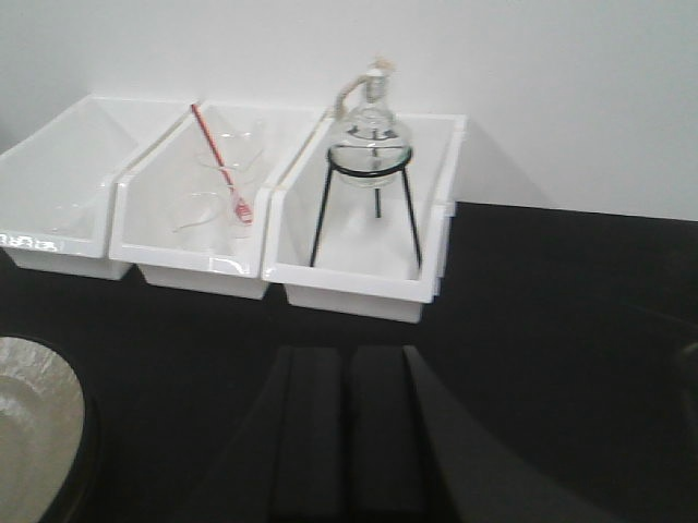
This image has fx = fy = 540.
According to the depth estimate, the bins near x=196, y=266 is 502 mm from the camera.
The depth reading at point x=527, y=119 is 578 mm.
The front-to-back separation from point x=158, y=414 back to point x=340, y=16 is 111 mm.
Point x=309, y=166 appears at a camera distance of 531 mm.
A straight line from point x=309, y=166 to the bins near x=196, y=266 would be 144 mm long.
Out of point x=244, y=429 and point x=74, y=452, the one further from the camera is point x=74, y=452.
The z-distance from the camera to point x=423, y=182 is 593 mm.
